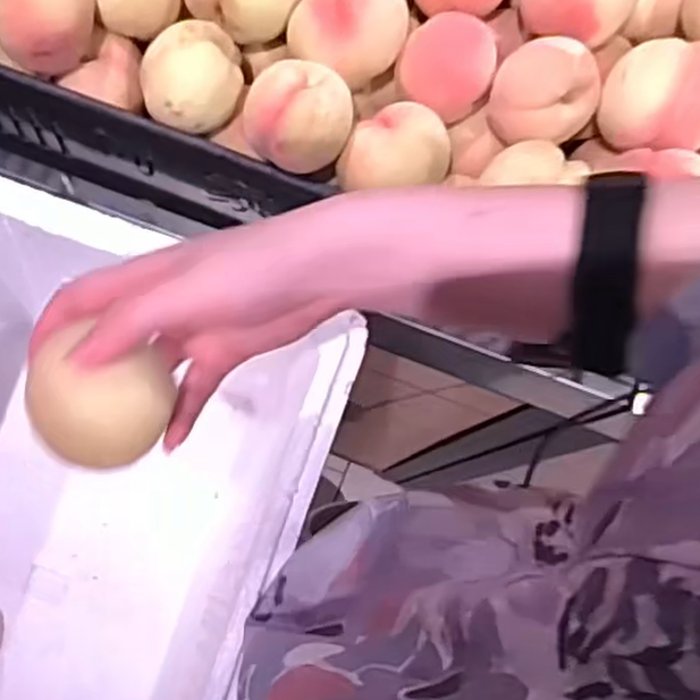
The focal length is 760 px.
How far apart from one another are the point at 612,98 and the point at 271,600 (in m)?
0.392

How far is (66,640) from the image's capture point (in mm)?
572

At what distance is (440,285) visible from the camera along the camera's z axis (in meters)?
0.312

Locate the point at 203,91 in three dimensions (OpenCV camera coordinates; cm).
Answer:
(-10.4, -17.0, 52.4)

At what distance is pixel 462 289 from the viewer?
31.2 cm

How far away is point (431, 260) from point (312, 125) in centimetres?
24.1

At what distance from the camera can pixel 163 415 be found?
12.17 inches

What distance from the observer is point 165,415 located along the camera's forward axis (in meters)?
0.309

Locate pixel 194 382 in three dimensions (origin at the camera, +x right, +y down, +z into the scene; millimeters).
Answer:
(-72, 16, 335)

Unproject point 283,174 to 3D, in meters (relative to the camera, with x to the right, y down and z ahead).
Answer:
(-0.053, -0.118, 0.545)

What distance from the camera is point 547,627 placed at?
0.219m

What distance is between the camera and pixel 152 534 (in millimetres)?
614

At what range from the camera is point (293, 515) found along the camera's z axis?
0.425m

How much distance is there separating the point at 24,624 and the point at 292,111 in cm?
44.3

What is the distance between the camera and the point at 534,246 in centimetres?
30.2

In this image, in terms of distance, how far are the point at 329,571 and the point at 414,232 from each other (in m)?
0.200
